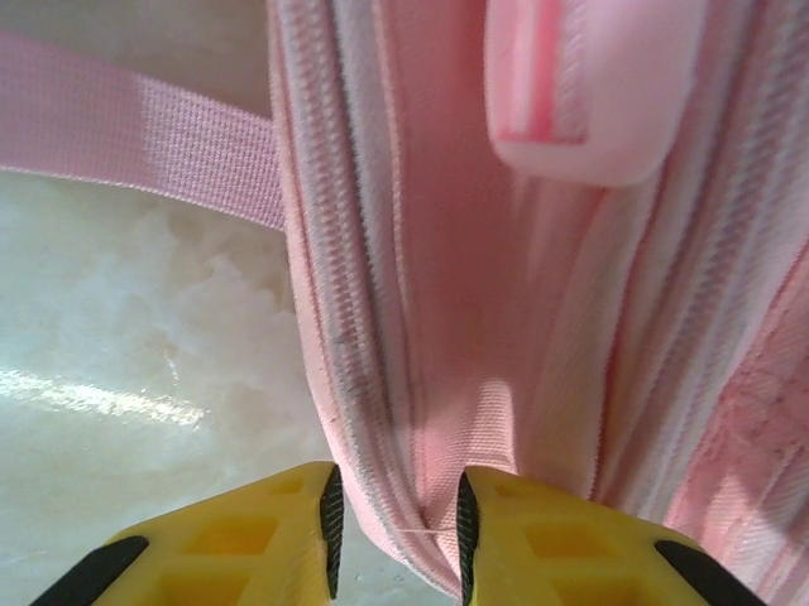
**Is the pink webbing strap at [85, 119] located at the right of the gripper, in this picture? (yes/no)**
No

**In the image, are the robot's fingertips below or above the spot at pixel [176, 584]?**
In the image, the robot's fingertips are above the spot at pixel [176, 584].

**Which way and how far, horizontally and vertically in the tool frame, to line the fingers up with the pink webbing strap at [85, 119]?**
You'd move 7.1 cm left and 6.1 cm up.

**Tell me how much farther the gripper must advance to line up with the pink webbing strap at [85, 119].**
Roughly 4.7 cm ahead of the tips.

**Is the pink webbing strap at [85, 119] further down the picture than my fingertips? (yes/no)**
No.

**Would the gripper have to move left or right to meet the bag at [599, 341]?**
Going by the photo, right.

